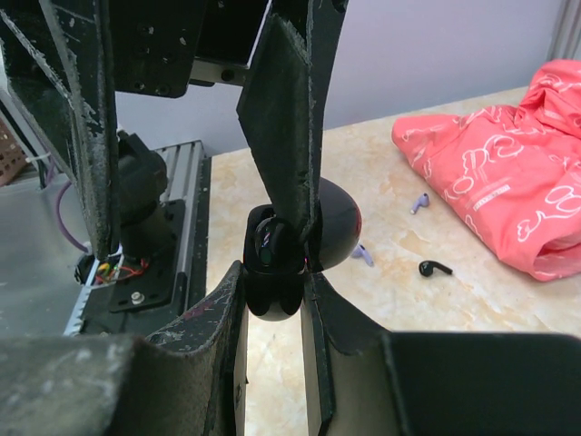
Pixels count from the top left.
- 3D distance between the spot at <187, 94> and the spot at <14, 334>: 465mm
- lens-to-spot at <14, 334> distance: 393mm
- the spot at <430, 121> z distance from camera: 504mm
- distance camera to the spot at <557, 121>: 403mm
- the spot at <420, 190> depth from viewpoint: 477mm
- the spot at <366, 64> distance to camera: 665mm
